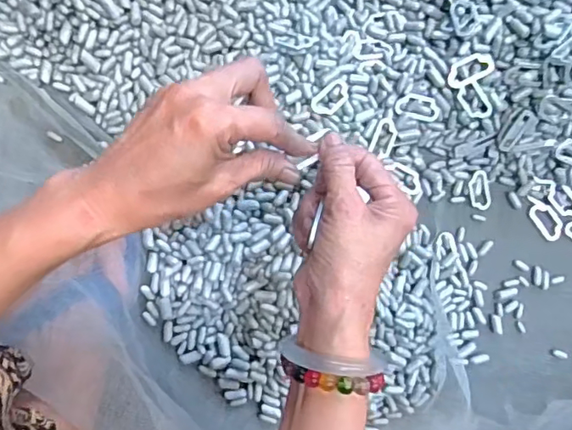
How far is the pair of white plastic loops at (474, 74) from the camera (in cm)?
46.4
